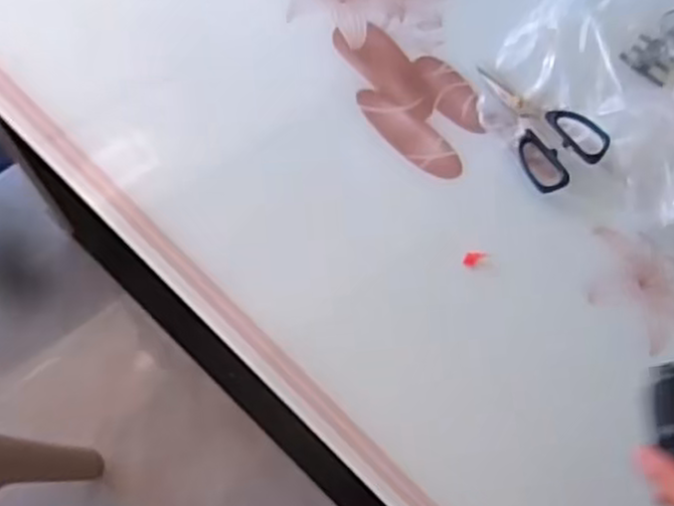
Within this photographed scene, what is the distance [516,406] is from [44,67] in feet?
2.328

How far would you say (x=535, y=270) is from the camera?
765mm

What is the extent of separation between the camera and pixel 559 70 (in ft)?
2.744

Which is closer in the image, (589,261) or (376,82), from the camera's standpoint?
(589,261)

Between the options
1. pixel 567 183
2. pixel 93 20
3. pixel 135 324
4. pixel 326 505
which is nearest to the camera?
pixel 567 183

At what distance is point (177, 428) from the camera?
1.367 meters

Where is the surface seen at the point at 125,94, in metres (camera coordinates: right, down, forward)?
(-0.263, -0.197, 0.994)

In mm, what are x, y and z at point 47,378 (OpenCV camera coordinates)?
(-533, 238, 1418)

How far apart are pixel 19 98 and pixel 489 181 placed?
0.491 meters

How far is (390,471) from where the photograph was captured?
0.659 metres

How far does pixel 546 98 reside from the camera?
816 millimetres

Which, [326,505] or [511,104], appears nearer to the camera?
[511,104]

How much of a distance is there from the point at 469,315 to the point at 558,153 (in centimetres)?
20.3

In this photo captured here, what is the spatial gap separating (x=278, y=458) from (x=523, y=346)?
0.679m

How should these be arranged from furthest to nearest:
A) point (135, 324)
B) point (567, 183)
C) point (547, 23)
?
point (135, 324) > point (547, 23) > point (567, 183)

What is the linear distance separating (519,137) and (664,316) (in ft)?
0.809

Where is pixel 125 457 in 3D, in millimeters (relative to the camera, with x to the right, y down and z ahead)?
(-384, 379, 1364)

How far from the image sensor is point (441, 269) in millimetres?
821

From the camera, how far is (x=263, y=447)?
1.329m

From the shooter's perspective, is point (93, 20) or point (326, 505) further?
point (326, 505)

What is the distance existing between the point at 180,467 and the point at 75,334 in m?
0.326

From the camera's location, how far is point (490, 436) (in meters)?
0.803

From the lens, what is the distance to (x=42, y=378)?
1.419 m
